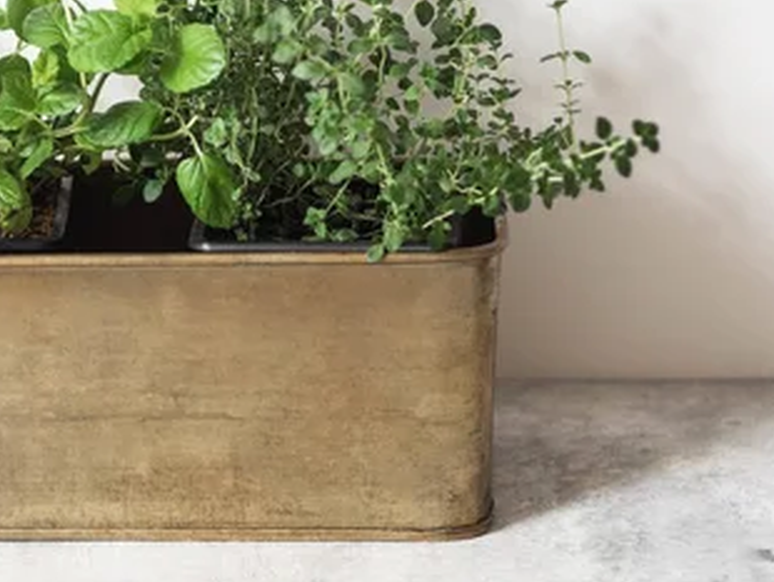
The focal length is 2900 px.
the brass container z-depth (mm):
1075
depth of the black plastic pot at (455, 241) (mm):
1078
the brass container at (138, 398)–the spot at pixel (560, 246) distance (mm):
246
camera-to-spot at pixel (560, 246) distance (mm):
1234
